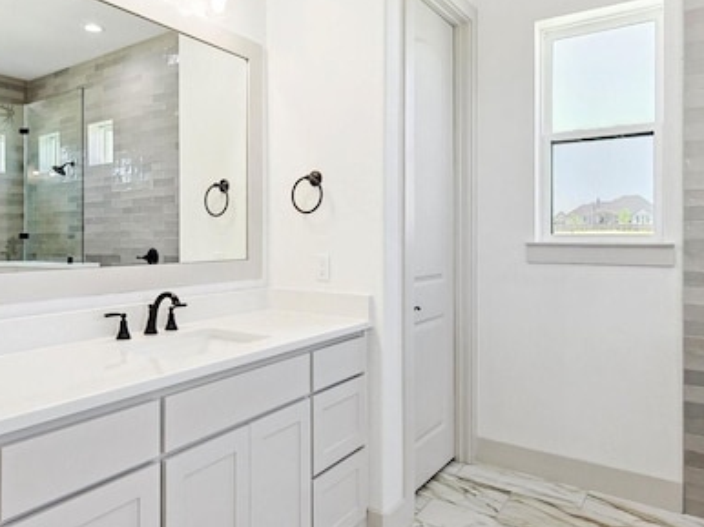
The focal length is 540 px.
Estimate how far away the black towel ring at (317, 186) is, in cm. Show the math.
Endpoints: (310, 171), (310, 214)
Actual span: about 18.5 cm
Span in pixels = 214 - 171 = 43 px
Depth = focal length * actual span / span in pixels = 540 * 18.5 / 43 = 232.3 cm
